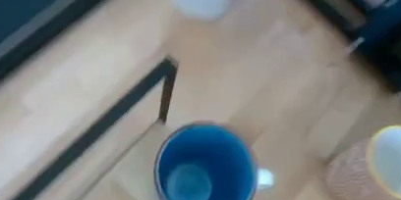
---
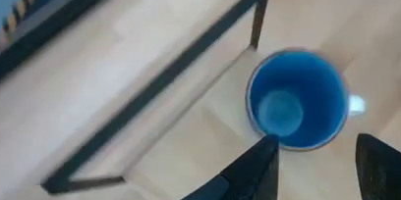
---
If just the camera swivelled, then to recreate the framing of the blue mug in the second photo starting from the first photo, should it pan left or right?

left

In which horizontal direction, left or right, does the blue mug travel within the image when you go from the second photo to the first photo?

left

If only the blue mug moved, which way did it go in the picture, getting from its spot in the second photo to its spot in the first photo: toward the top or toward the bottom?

toward the bottom

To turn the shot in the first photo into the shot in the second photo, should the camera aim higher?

no

